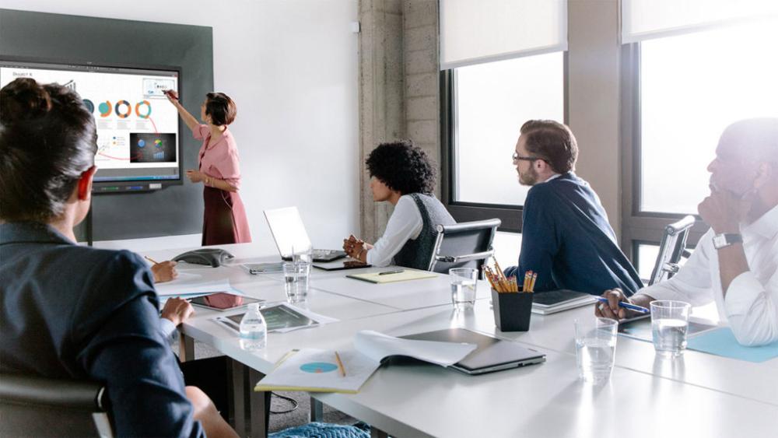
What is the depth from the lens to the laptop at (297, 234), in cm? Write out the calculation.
Edges: (267, 209), (324, 262)
Actual size across the line of sight ≈ 36.0 cm
Size in pixels = √((324 - 267)² + (262 - 209)²) = 78 px
Focal length ≈ 740 px
Depth = focal length × actual size / size in pixels = 740 × 36.0 / 78 = 341.5 cm
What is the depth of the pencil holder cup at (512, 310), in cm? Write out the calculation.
Edges: (513, 292), (513, 332)
Actual size across the line of sight ≈ 10.3 cm
Size in pixels = 332 - 292 = 40 px
Depth = focal length × actual size / size in pixels = 740 × 10.3 / 40 = 190.6 cm
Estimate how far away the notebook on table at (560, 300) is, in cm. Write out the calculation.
Edges: (532, 305), (598, 296)
Actual size across the line of sight ≈ 20.2 cm
Size in pixels = √((598 - 532)² + (305 - 296)²) = 67 px
Depth = focal length × actual size / size in pixels = 740 × 20.2 / 67 = 223.1 cm
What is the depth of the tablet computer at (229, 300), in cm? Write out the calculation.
Edges: (193, 305), (258, 299)
Actual size across the line of sight ≈ 21.2 cm
Size in pixels = √((258 - 193)² + (305 - 299)²) = 65 px
Depth = focal length × actual size / size in pixels = 740 × 21.2 / 65 = 241.4 cm
